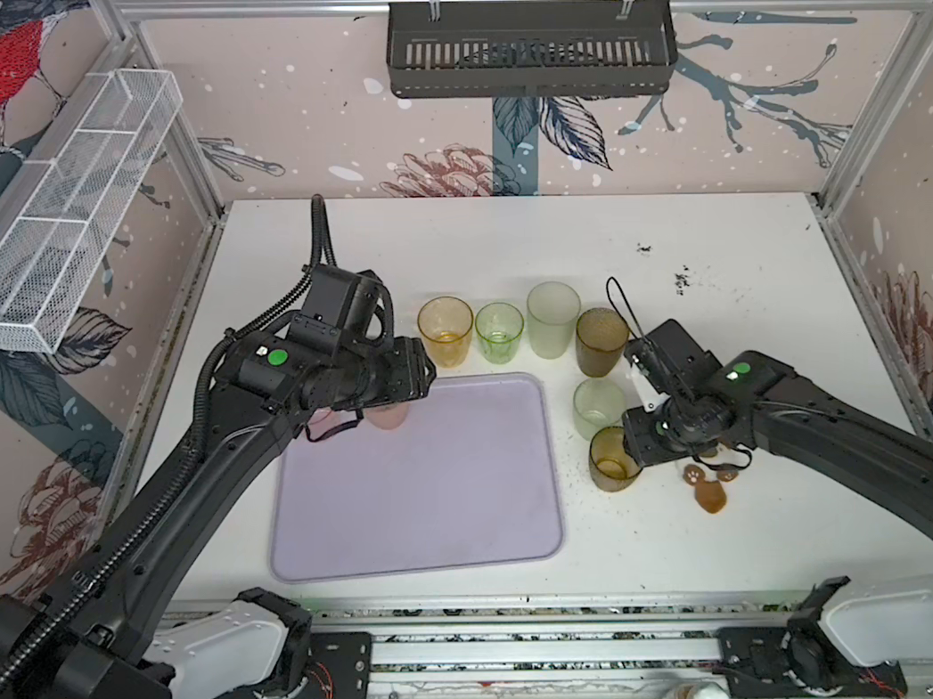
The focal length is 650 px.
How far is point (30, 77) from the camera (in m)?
0.81
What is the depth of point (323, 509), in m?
0.89
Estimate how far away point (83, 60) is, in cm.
92.4
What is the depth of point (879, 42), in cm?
101.6
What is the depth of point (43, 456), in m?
0.82
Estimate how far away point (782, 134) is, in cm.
115.9
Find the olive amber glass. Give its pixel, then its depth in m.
(611, 467), 0.898 m
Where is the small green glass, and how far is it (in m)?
(499, 324), 0.997 m
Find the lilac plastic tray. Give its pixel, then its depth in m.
(471, 475), 0.891 m
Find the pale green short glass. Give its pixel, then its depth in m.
(597, 402), 0.936 m
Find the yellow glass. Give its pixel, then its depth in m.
(444, 320), 0.980 m
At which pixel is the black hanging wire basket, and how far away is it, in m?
(437, 48), 0.952 m
